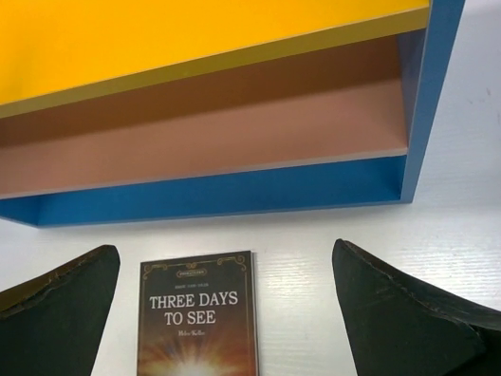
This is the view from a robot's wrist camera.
How much reach is still needed along the approach axis to get level with the book at <198, 355>? Use metres. about 0.052 m
sideways move needed to align with the book at <198, 355>? Use metres. left by 0.036 m
